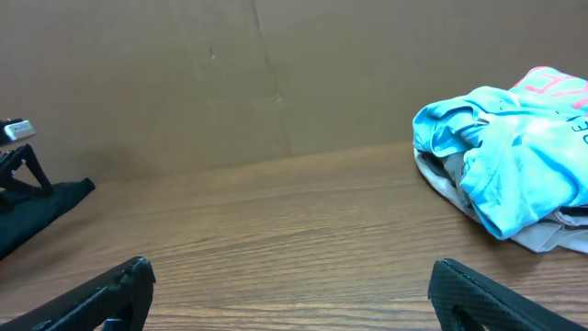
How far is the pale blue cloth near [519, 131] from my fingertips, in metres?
0.311
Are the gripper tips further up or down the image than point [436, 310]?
up
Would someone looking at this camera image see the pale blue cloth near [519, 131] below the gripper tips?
no
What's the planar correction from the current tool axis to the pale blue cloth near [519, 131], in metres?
right 0.227 / down 0.022
